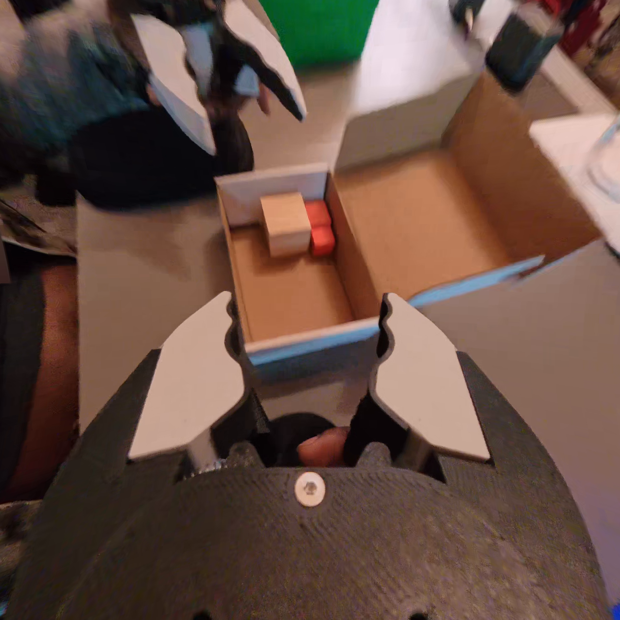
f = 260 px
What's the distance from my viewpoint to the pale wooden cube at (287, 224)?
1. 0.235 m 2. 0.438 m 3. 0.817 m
1. 0.235 m
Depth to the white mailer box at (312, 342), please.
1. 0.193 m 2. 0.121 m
1. 0.193 m
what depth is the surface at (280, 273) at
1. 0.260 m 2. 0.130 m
1. 0.260 m
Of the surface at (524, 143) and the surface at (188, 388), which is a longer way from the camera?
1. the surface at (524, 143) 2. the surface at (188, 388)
1. the surface at (524, 143)
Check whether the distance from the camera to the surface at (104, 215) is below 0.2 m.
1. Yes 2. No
2. No
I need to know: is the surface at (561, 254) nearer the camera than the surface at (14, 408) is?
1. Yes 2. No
1. Yes
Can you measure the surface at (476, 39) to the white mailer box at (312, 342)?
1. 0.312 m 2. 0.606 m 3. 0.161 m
2. 0.606 m
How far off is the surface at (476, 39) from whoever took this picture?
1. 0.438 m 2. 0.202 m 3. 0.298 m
1. 0.438 m
